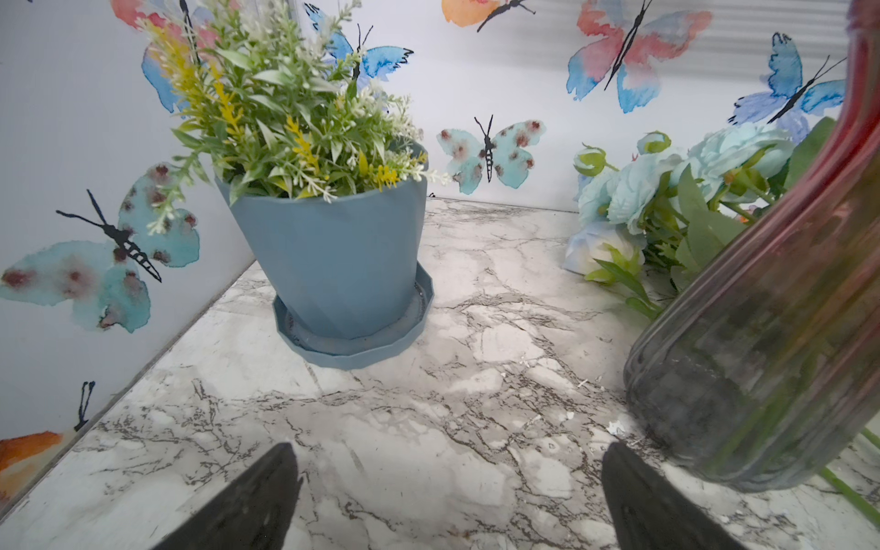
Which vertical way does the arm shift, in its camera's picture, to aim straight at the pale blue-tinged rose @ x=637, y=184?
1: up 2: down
1

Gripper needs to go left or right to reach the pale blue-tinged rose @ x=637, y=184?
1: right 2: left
1

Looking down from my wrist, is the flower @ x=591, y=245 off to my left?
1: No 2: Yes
1

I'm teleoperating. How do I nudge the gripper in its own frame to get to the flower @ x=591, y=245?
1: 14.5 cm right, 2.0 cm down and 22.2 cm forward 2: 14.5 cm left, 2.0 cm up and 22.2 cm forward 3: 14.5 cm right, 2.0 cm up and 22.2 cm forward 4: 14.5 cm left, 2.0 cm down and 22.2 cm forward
1

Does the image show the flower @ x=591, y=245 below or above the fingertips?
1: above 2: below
1

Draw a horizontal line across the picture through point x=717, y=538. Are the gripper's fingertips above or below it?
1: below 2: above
2

